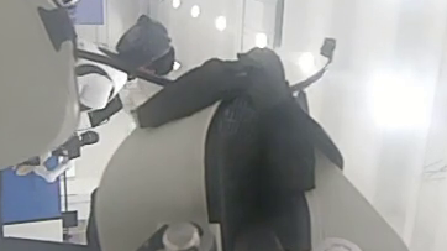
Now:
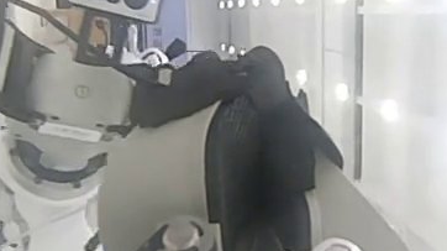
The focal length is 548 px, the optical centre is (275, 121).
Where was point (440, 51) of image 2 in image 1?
[359, 8]
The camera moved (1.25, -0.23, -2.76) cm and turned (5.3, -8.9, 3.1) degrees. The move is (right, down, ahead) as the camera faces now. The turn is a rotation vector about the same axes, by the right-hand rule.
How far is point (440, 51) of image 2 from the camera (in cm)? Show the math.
Same point in image 1: (359, 8)
Lens distortion: small
Corrected for the turn = (359, 8) rotated by (-5.3, 8.9, -3.1) degrees = (442, 50)
Parallax in x = 442 - 440 = 2 px, too small to triangulate
Estimated depth ~ 502.9 cm
